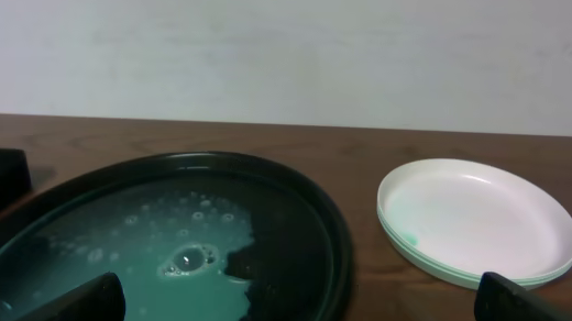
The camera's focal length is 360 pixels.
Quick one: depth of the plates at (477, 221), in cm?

37.4 cm

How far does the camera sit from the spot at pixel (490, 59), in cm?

53.4 cm

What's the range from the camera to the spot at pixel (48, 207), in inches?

15.9 in

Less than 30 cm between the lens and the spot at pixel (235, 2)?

no

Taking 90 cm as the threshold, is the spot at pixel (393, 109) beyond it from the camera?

no

